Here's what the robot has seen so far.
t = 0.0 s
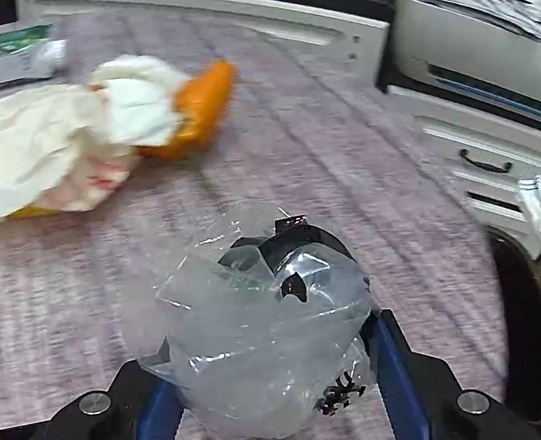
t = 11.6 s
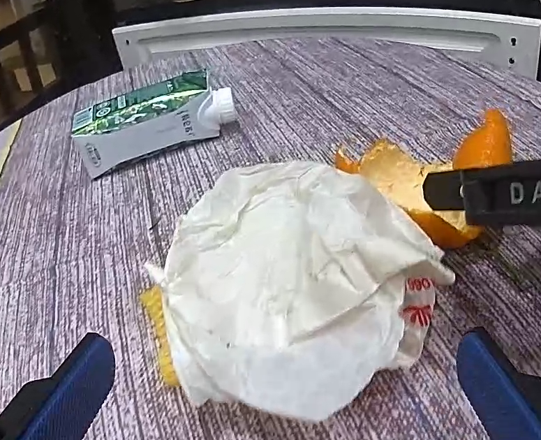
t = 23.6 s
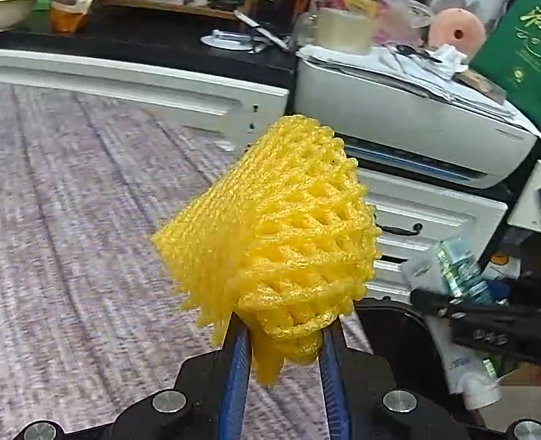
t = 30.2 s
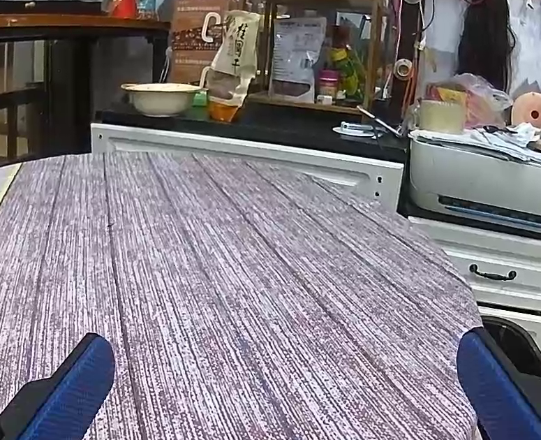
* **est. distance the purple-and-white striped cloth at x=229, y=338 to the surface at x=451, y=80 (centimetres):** 88
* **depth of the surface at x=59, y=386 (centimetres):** 9
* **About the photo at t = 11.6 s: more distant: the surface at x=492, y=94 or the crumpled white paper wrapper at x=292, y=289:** surface at x=492, y=94
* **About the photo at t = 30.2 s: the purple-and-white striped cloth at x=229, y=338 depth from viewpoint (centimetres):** 32
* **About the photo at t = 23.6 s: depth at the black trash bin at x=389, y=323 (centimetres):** 57
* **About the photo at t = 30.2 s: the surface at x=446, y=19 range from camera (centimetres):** 105
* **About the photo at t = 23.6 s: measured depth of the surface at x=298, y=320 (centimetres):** 10
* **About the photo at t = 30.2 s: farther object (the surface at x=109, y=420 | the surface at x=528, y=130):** surface at x=528, y=130
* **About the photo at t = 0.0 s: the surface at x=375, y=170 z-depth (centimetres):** 31
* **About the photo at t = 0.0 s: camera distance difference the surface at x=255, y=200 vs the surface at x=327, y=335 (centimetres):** 17
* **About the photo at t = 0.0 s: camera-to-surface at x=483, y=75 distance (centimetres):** 61
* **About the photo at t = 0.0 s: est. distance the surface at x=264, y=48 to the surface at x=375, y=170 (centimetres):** 25
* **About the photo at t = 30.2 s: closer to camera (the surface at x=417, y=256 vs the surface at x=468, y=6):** surface at x=417, y=256
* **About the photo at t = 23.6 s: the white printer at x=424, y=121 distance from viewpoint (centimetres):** 62
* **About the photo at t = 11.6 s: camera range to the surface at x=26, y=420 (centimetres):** 7
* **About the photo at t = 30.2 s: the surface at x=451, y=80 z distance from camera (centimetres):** 93
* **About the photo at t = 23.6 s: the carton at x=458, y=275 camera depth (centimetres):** 30
